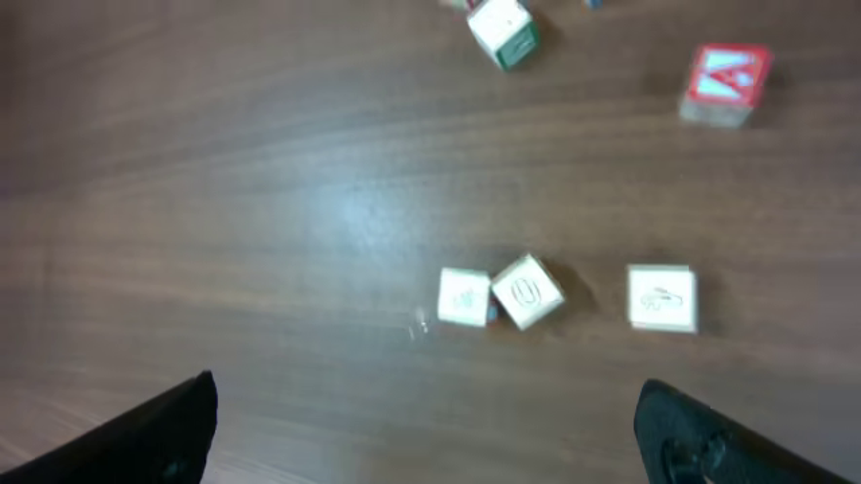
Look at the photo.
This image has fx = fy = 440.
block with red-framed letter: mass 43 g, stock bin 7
Q1. Give the end-effector-frame move to the red cube near <727, 84>, all three parts. No need to be exact. Use a full sentence.
A1. Expressed in the hand's own frame, the displacement to the red cube near <727, 84> is 150mm to the right, 53mm up and 159mm forward.

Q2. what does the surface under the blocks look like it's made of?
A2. wood, or a wood-look finish

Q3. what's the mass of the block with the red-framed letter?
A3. 43 g

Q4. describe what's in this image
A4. A wrist or gripper camera looks down at a brown wood-grain surface with several small blocks scattered on it, some with printed pictures or characters, and two dark gripper fingers at the bottom edge.

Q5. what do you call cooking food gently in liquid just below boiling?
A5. simmering

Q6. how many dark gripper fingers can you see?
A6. two

